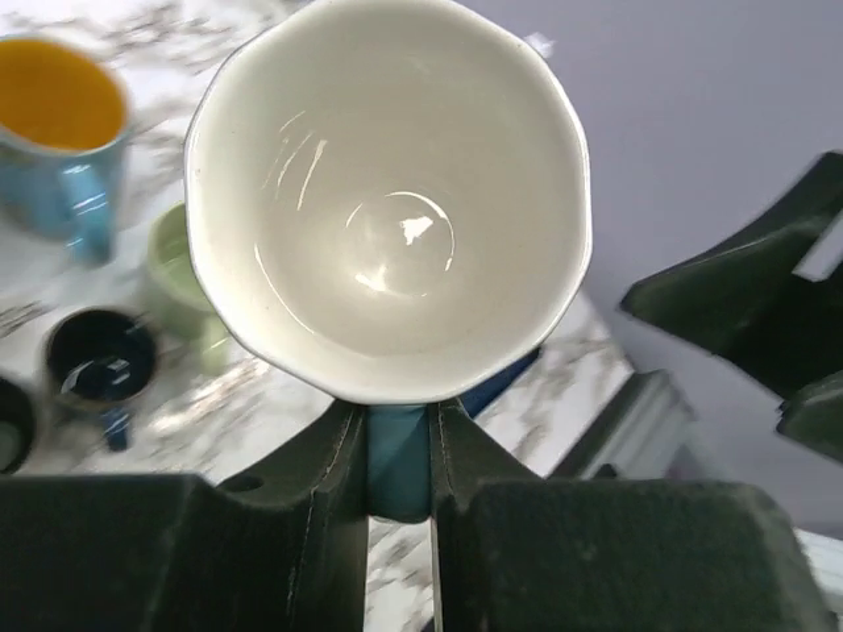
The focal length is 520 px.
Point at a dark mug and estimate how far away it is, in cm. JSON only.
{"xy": [100, 356], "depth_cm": 36.4}
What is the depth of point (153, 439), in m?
0.377
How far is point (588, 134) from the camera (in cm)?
67.5
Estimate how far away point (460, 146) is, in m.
0.121
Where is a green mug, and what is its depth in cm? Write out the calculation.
Pixel: (177, 303)
Opposite edges: (154, 224), (206, 374)
Span in pixels = √((206 - 154)² + (374 - 224)²) = 159 px
Real span ≈ 10.7 cm
Distance from the camera = focal length · real span / span in pixels = 520 · 10.7 / 159 = 35.0 cm
